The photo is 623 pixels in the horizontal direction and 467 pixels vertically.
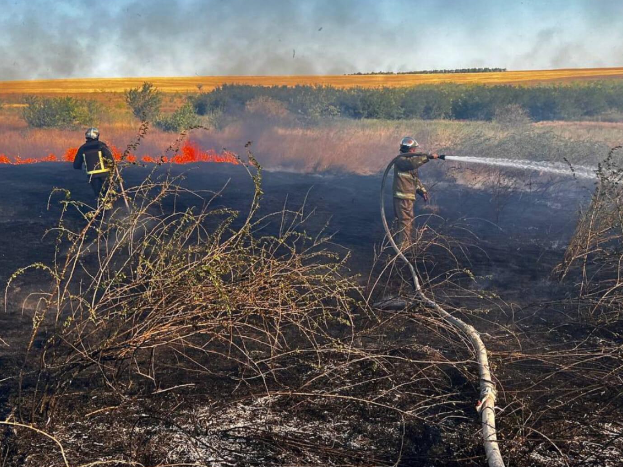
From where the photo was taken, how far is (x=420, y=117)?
94.7ft

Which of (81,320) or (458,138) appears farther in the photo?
(458,138)

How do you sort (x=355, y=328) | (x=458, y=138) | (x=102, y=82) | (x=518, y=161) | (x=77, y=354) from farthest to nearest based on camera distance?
(x=102, y=82) > (x=458, y=138) > (x=518, y=161) > (x=355, y=328) > (x=77, y=354)

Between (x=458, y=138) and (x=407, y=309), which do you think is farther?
(x=458, y=138)

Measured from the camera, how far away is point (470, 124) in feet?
70.5

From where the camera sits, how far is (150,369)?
4649 millimetres

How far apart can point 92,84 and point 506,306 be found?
49.8 metres

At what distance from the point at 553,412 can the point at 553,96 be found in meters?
29.5

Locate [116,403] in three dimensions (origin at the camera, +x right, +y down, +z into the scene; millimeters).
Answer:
(-1443, 1263, 4083)

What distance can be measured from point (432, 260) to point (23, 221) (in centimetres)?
707

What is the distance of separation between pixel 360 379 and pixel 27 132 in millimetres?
21680

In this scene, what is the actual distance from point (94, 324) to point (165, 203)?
207 inches

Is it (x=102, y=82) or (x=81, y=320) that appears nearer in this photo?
(x=81, y=320)

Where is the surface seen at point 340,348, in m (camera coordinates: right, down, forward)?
(0.24, 0.94, 4.42)

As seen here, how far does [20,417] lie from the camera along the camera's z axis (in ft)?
12.5

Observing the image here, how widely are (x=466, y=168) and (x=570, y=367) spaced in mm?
9413

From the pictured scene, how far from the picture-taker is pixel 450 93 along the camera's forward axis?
31.1 metres

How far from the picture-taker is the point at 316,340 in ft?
17.5

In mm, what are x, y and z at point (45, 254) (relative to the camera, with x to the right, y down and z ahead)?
(-3876, 297, 7964)

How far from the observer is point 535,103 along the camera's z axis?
2971 centimetres

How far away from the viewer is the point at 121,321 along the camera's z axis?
16.6ft

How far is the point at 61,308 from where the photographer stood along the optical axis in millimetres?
5694

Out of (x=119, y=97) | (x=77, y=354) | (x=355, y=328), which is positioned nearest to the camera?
(x=77, y=354)
